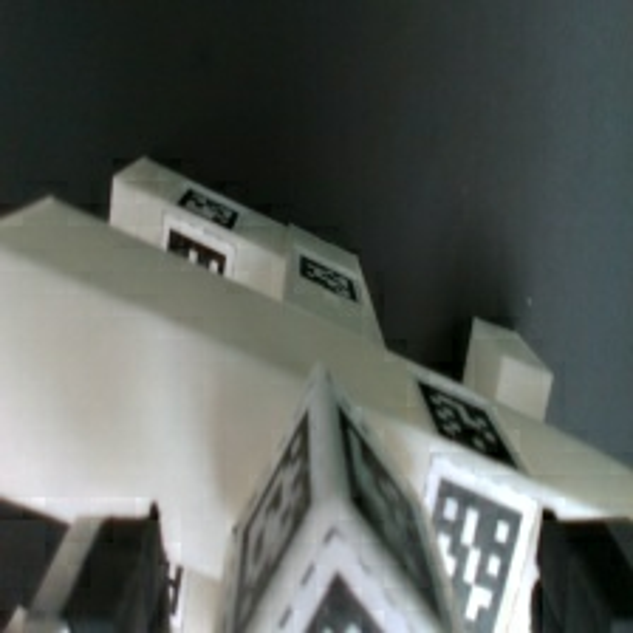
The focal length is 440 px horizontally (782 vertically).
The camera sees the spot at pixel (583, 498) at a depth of 99 millimeters.
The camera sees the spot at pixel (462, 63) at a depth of 183 millimeters.
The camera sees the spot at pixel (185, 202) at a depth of 164 millimeters.
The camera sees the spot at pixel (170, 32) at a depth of 176 millimeters.
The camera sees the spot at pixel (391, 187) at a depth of 190 millimeters.
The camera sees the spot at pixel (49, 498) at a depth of 94 millimeters.
